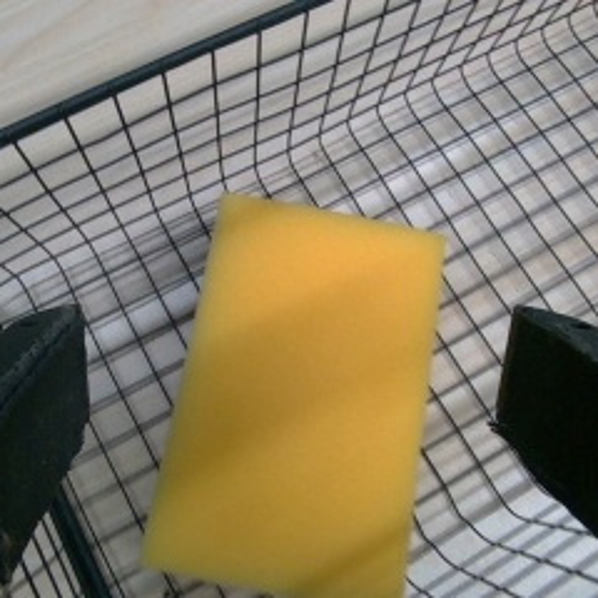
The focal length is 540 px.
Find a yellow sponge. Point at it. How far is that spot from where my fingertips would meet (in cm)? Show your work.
Where the fingertips would meet: at (293, 335), depth ≈ 11.4 cm
Yellow sponge: at (280, 512), depth ≈ 14.1 cm
Ahead = object depth - fingertip depth = 14.1 - 11.4 = 2.7 cm
Right of the fingertips ≈ -0.1 cm
Down from the fingertips ≈ 4.8 cm
Distance = √(ahead² + right² + down²) = √(2.7² + (-0.1)² + 4.8²) = 5.5 cm
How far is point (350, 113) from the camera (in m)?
0.20
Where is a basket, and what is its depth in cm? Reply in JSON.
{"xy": [539, 128], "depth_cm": 20.7}
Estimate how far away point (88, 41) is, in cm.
21.2
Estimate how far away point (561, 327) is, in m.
0.09
